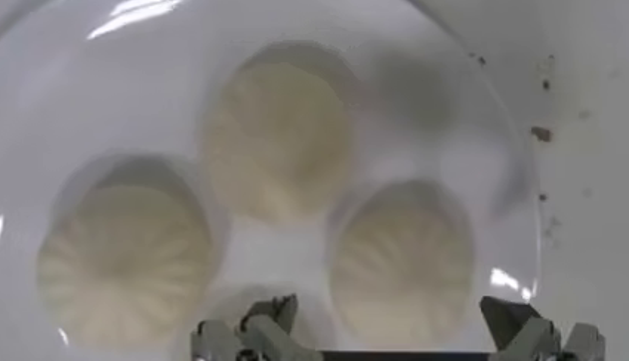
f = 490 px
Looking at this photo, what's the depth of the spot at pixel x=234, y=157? 27.2 centimeters
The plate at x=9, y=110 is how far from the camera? 24.9 centimeters
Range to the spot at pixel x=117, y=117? 26.4 centimeters
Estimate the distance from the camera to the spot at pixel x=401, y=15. 25.8 centimeters
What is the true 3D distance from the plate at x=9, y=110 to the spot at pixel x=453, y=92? 22.2 centimeters
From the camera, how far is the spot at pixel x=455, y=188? 27.9 centimeters
